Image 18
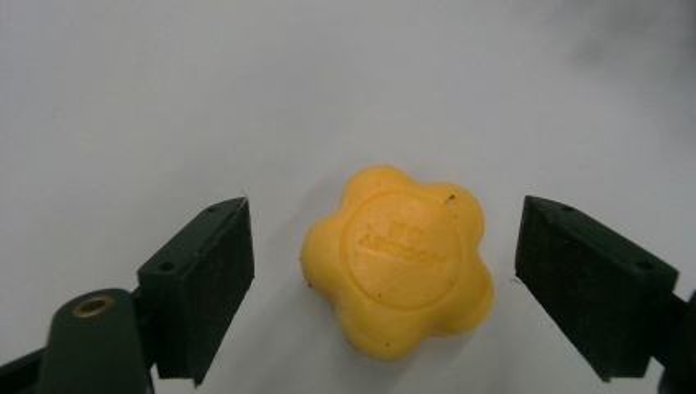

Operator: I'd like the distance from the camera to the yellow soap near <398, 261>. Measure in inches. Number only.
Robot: 4.4
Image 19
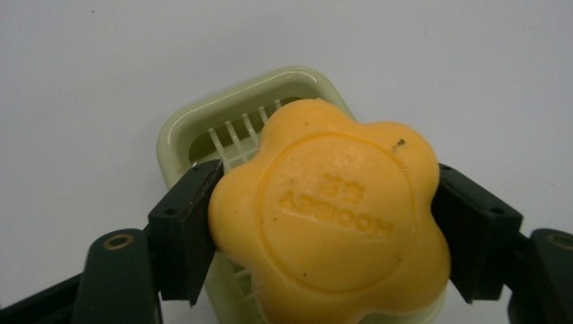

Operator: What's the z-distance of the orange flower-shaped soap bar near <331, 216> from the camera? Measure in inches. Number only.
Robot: 2.5
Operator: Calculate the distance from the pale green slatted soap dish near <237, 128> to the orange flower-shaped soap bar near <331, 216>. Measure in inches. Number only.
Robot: 3.6
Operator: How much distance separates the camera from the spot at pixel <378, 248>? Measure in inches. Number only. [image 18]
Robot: 4.5
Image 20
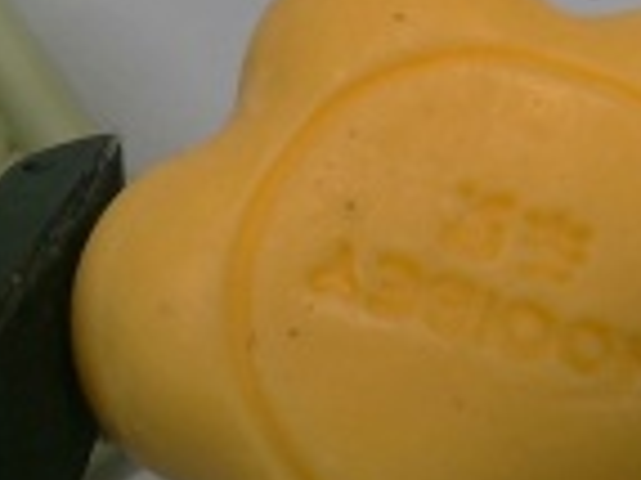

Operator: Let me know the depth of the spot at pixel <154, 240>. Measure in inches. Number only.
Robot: 2.8
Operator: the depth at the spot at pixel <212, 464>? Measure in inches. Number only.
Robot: 2.7
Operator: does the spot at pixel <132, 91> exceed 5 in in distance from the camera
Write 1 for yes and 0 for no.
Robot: 1
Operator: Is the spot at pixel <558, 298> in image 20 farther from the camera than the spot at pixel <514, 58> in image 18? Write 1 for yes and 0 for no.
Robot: 0
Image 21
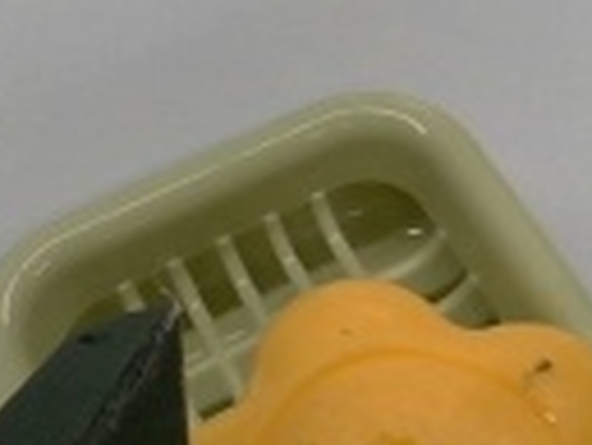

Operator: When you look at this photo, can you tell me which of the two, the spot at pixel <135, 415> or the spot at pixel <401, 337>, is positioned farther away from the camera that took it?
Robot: spot at pixel <401, 337>
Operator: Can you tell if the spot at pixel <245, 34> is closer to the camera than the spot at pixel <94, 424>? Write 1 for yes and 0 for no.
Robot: 0
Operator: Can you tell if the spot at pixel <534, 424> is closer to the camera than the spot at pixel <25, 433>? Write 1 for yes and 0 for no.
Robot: 0
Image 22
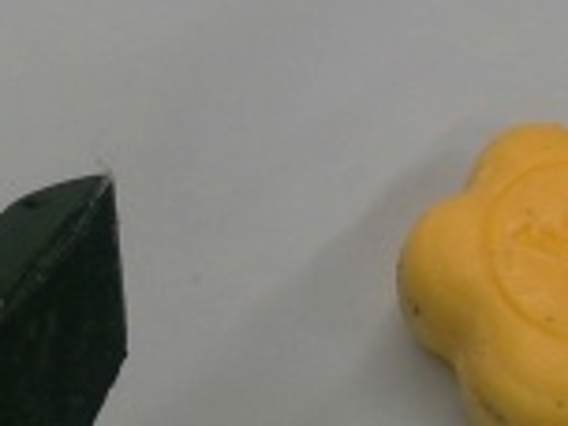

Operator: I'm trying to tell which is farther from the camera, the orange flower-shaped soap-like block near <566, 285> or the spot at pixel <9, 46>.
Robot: spot at pixel <9, 46>
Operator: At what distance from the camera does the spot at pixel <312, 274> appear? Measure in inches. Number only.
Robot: 7.3
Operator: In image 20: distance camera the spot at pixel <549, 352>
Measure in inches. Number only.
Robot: 2.6
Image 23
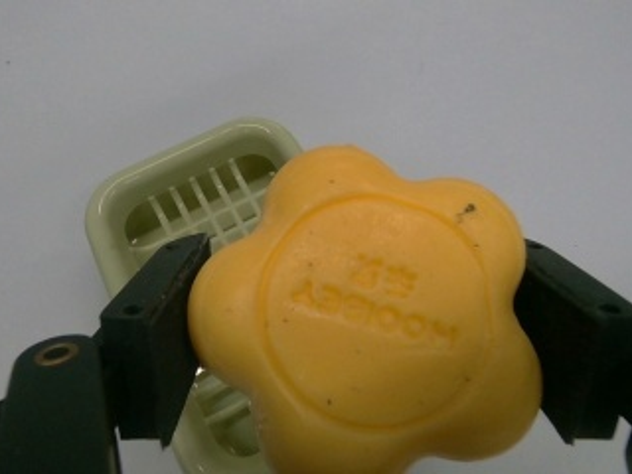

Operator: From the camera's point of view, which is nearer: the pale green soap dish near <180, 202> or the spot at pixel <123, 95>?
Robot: pale green soap dish near <180, 202>
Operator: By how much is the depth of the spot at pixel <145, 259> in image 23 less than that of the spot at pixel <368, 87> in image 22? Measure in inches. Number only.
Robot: 1.9
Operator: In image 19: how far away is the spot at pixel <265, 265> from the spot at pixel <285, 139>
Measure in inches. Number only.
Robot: 1.1
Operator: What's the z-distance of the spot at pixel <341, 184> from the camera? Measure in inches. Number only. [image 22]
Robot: 7.7
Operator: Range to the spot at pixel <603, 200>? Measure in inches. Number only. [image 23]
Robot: 7.7
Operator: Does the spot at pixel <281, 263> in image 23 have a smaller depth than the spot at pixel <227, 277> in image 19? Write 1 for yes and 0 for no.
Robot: 1
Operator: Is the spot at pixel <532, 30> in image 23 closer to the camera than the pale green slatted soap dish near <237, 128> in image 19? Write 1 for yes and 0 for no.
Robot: 0
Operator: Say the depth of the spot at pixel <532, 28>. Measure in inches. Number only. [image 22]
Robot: 8.6
